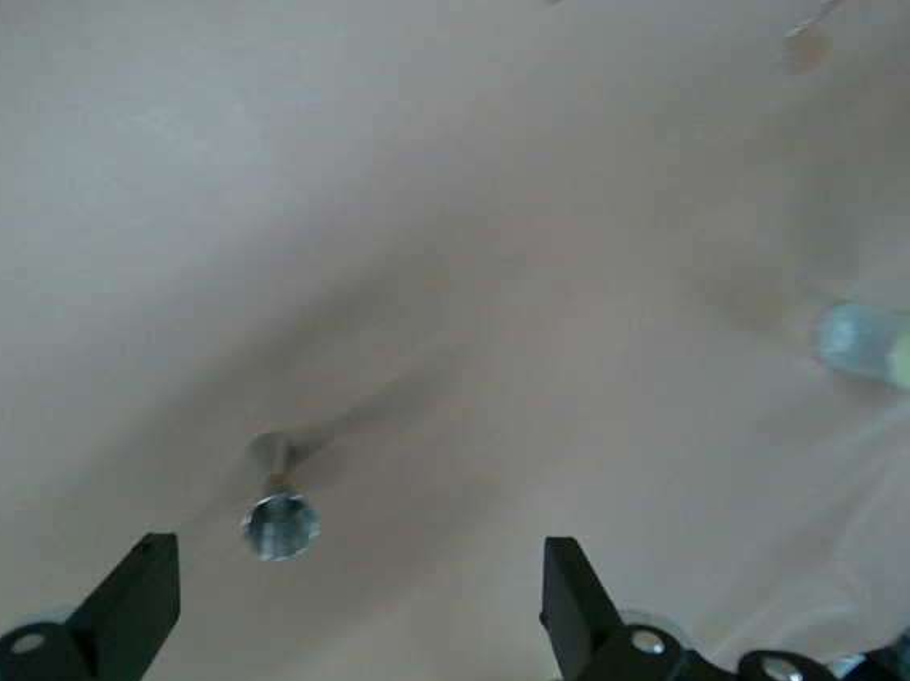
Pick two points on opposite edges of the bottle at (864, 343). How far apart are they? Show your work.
True size: about 7.0 cm
Edges: (858, 373), (873, 306)
Size in pixels = sqrt((873 - 858)^2 + (373 - 306)^2) = 69 px
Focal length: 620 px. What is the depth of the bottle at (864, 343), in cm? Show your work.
Distance = focal length * true size / size in pixels = 620 * 7.0 / 69 = 62.9 cm
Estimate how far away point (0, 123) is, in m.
0.420
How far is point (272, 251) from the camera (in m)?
0.485
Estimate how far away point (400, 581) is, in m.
0.572
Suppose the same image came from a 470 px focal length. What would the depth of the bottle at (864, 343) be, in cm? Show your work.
Distance = focal length * true size / size in pixels = 470 * 7.0 / 69 = 47.7 cm
